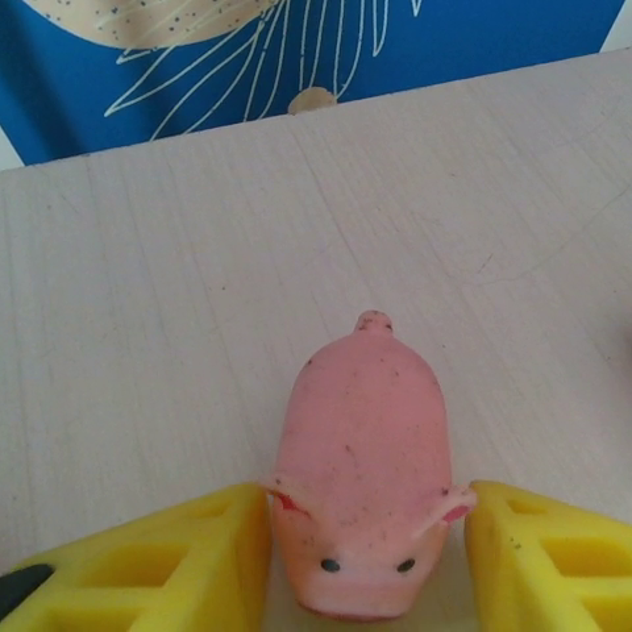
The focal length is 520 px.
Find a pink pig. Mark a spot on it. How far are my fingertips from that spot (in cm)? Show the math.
Where the fingertips would meet: pixel (367, 508), depth ~ 9.4 cm
Pink pig: pixel (366, 482), depth ~ 7.8 cm
Forward = object depth - fingertip depth = 7.8 - 9.4 = -1.6 cm
Right of the fingertips ~ 0.0 cm
Down from the fingertips ~ -1.0 cm
Straight-line distance = sqrt(forward**2 + right**2 + down**2) = sqrt((-1.6)**2 + 0.0**2 + (-1.0)**2) = 1.9 cm
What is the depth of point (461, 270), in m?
0.132
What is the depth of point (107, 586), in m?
0.060
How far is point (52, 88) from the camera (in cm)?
29.1
